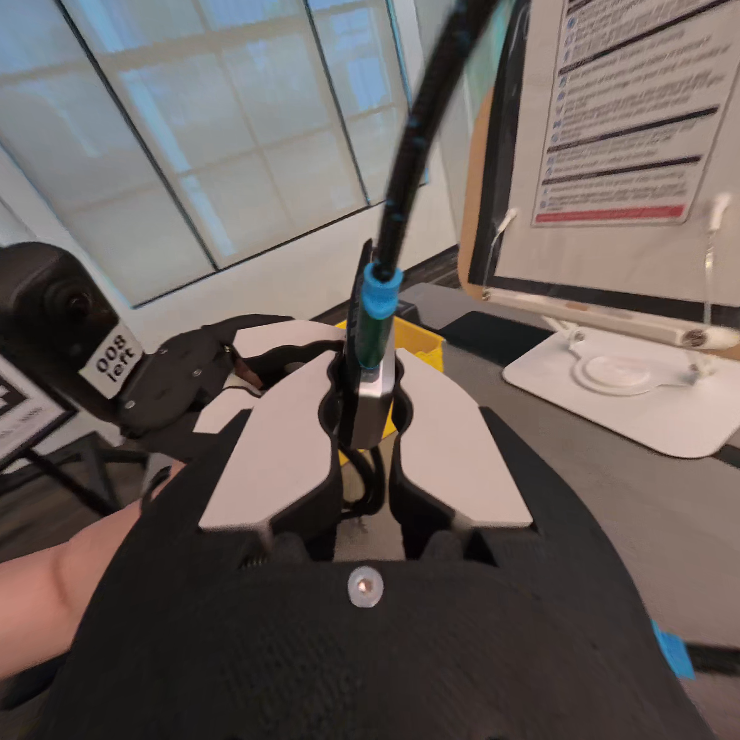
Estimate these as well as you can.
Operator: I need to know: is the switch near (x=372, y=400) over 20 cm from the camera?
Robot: No.
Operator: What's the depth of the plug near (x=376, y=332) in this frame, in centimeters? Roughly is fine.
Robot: 9 cm.
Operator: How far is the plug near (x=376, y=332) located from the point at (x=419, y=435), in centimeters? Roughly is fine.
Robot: 3 cm.
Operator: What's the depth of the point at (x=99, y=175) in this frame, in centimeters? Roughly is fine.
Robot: 213 cm.
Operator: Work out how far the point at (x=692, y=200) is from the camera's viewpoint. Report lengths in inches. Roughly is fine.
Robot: 9 in.
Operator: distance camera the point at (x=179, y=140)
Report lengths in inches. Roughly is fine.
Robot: 89 in.
